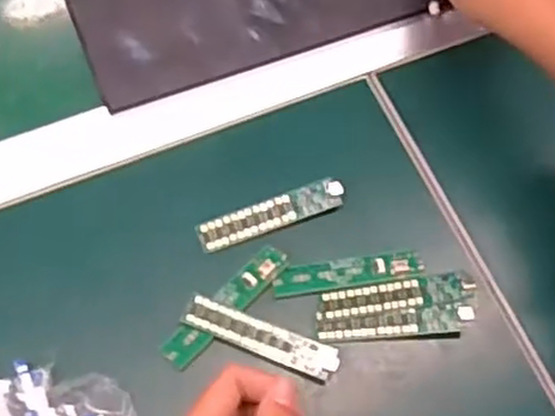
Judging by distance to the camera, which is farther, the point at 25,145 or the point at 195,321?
the point at 25,145

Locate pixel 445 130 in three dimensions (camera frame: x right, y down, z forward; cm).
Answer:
(11.1, -5.2, 51.0)

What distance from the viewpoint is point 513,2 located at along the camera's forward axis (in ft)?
1.32

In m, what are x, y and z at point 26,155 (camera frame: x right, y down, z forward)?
(-0.144, -0.030, 0.441)

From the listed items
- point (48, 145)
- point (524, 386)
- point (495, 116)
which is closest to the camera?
point (524, 386)

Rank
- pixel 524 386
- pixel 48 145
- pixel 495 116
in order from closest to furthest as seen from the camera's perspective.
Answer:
pixel 524 386 → pixel 48 145 → pixel 495 116

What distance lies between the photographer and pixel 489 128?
1.624 feet

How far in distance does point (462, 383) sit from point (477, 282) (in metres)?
0.05

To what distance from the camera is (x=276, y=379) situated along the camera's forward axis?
0.34 m

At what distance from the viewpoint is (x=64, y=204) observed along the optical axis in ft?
1.41

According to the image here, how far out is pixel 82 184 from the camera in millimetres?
437

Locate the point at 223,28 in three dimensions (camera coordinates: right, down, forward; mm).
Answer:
(-33, -111, 474)

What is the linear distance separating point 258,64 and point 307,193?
9.3cm

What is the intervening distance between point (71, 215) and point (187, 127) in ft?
0.28

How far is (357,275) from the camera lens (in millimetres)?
416

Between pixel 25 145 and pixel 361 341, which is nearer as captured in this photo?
pixel 361 341

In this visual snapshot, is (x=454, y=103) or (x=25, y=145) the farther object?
(x=454, y=103)

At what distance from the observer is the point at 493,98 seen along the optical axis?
1.607 ft

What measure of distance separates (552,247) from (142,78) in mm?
269

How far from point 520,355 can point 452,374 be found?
37mm

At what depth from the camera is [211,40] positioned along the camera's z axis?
471mm

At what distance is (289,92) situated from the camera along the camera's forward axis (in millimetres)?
466
